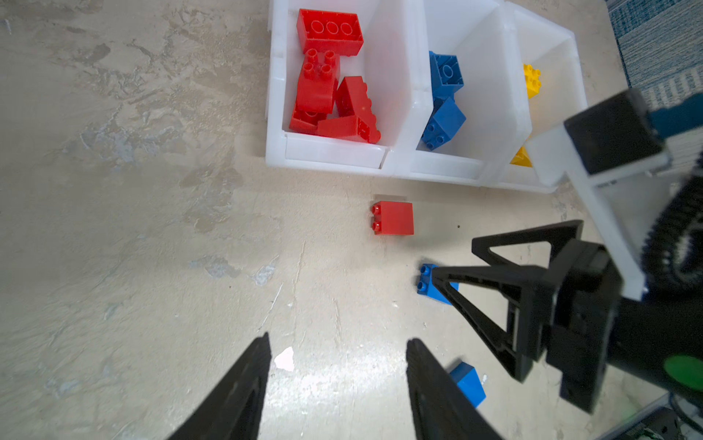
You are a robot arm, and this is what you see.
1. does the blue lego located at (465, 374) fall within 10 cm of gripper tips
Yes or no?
No.
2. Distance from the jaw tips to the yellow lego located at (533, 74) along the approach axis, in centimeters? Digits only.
30.5
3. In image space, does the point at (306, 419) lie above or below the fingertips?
Below.
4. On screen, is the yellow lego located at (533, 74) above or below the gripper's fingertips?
Above.
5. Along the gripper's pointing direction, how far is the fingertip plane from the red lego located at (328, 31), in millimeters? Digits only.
237
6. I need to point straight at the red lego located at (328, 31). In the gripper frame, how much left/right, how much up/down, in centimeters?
0.8 to the left; 12.9 up
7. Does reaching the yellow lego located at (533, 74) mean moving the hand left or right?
right
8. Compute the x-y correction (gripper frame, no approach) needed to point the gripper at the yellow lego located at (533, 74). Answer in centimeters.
26.3 to the right; 9.5 up
